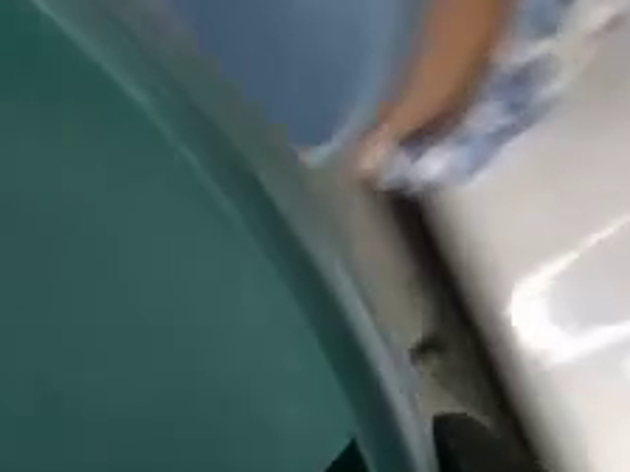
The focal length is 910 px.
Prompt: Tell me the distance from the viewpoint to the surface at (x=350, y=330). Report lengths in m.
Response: 0.074 m

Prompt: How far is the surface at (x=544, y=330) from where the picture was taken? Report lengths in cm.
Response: 39.3 cm

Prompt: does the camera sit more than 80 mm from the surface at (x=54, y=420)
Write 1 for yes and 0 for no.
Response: 1

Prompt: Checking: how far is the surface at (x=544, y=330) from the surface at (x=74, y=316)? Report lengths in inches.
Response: 12.0 in

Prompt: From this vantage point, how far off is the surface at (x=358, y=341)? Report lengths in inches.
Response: 2.9 in

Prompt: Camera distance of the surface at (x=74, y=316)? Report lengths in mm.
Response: 120 mm

